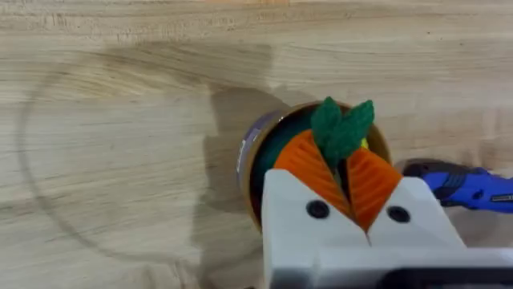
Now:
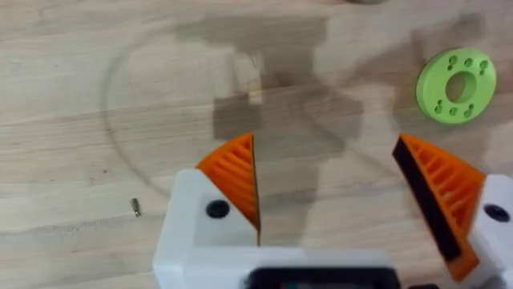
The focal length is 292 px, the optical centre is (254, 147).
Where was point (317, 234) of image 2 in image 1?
out of view
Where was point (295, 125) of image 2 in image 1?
out of view
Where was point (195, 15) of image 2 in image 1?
[111, 231]
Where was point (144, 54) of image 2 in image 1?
[42, 277]
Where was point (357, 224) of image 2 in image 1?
out of view
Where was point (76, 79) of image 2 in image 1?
out of view
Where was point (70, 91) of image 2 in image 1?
out of view
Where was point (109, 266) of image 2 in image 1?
out of view
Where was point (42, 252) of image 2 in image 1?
out of view
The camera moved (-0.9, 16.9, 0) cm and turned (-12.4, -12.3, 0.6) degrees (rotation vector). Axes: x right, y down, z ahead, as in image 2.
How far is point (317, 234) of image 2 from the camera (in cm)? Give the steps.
In image 1: out of view, so can't triangulate
Depth ~ 43.9 cm
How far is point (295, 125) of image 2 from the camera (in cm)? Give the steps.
In image 1: out of view, so can't triangulate
Depth ~ 38.3 cm
